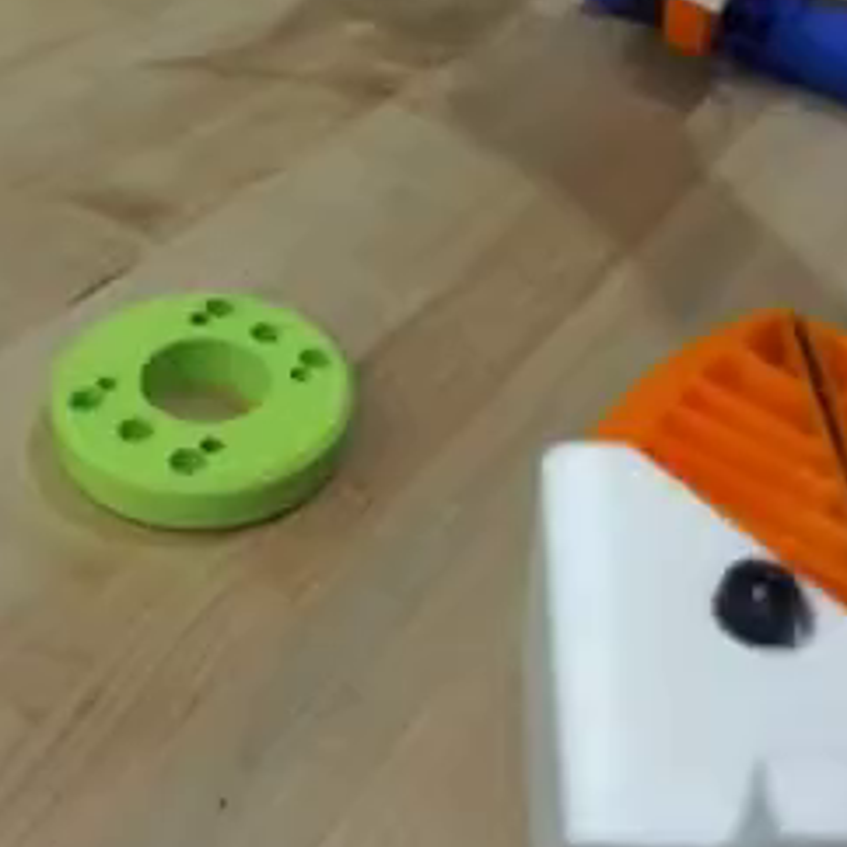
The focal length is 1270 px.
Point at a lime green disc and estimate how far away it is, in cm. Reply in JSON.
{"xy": [201, 383], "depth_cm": 40.0}
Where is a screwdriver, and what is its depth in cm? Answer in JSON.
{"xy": [841, 50], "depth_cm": 60.6}
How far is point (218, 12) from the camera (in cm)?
61.6
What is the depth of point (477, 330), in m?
0.448
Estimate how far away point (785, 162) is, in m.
0.573
